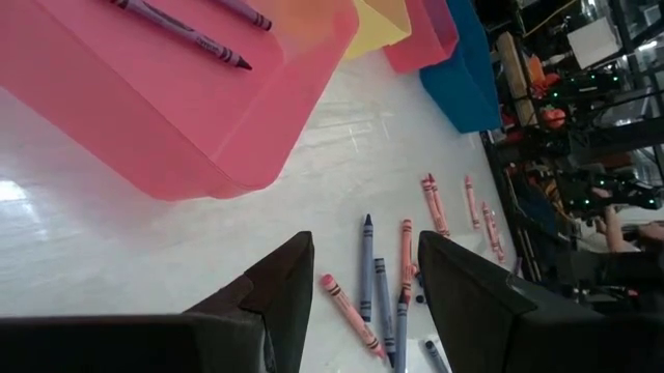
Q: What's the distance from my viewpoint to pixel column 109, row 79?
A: 10 cm
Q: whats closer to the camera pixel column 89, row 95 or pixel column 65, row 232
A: pixel column 89, row 95
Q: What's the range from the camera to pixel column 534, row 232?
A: 78 cm
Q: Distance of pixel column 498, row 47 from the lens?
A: 242 cm
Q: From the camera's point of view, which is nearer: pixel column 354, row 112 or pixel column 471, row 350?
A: pixel column 471, row 350
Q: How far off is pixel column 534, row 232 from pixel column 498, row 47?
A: 212 cm
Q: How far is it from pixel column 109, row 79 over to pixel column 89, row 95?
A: 2 cm
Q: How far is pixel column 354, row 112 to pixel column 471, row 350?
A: 30 cm
